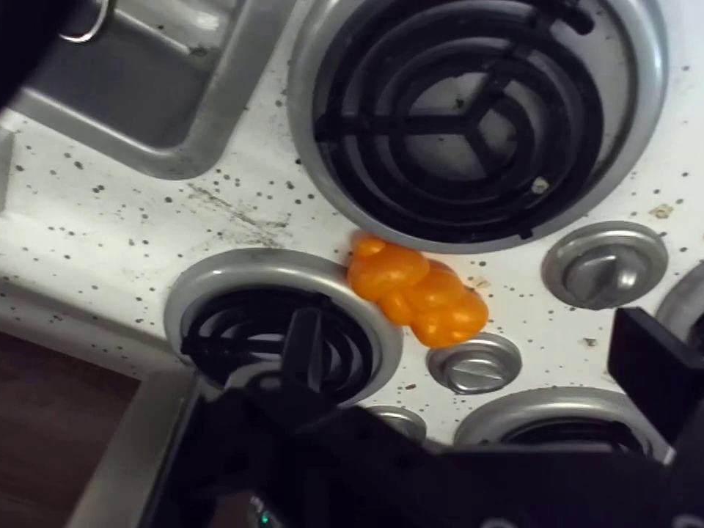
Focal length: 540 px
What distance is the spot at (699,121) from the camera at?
Its depth is about 18.6 cm.
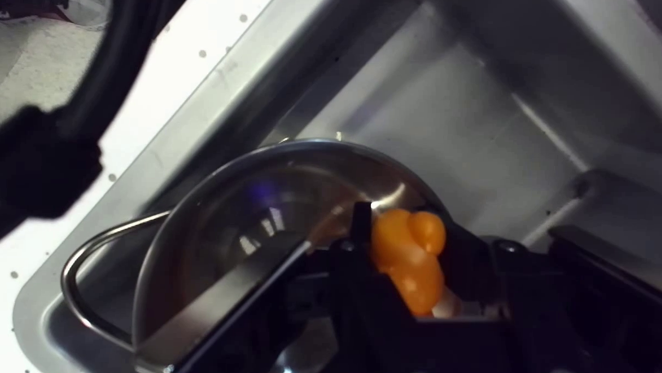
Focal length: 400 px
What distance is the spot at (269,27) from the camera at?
Its depth is about 13.5 cm.
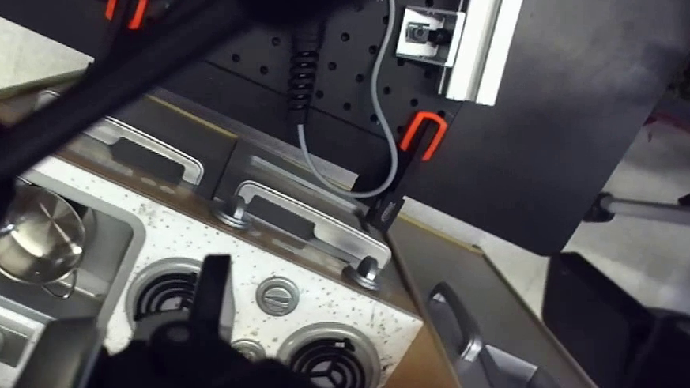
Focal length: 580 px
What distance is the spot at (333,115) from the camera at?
Its depth is about 50.3 cm.
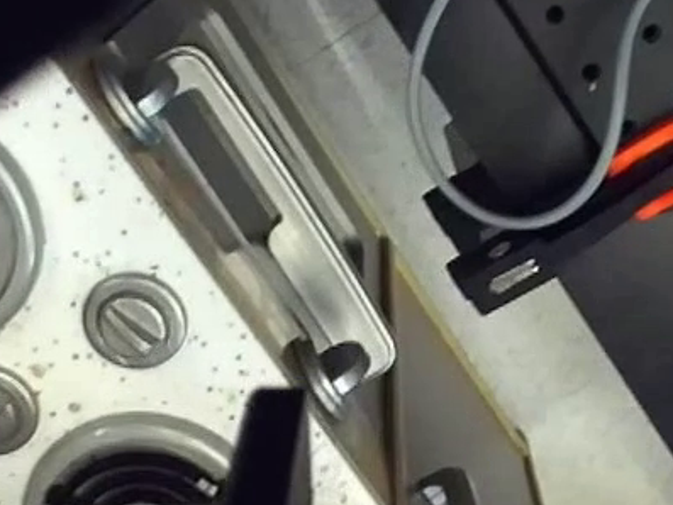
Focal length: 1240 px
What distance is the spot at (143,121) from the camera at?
Its depth is about 65.8 cm.
